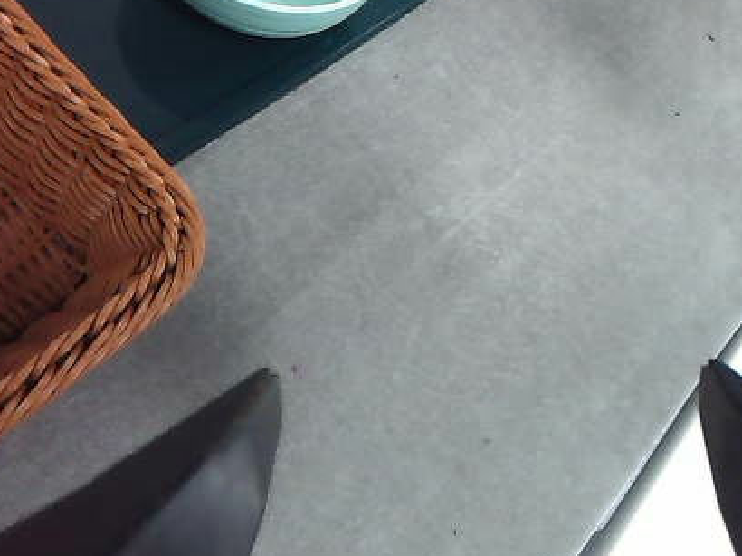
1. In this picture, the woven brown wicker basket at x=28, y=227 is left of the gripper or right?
left
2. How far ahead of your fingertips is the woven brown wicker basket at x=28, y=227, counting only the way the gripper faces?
roughly 194 mm
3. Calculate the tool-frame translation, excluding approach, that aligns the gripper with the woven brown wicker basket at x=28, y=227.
left 184 mm, down 56 mm
